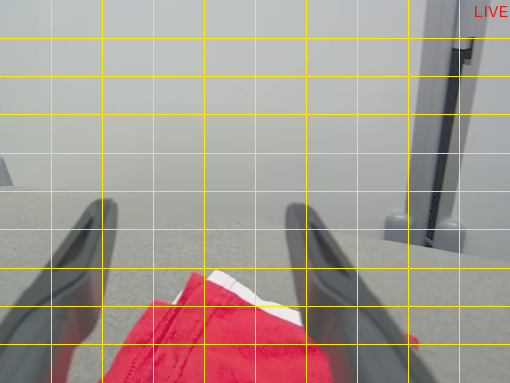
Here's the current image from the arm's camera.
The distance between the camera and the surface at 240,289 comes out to 28 cm.
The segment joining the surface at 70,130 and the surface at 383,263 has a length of 75 cm.
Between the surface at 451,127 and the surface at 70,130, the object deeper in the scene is the surface at 70,130.
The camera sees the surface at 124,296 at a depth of 34 cm.
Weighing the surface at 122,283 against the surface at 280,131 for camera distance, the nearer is the surface at 122,283.
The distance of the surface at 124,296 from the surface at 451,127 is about 50 cm.
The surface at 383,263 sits 39 cm from the camera.
